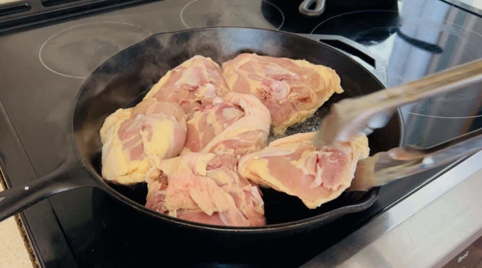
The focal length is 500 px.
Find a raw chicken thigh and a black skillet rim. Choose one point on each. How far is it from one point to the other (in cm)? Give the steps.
Raw chicken thigh: pixel (305, 167), depth ≈ 45.4 cm
Black skillet rim: pixel (224, 229), depth ≈ 39.1 cm
Difference across the image ≈ 8.3 cm
Depth difference = 45.4 - 39.1 = 6.3 cm
Total distance = √(difference across the image² + depth difference²) = √(8.3² + 6.3²) = 10.4 cm
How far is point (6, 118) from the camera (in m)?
0.54
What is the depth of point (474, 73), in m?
0.36
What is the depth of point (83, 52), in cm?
64.5
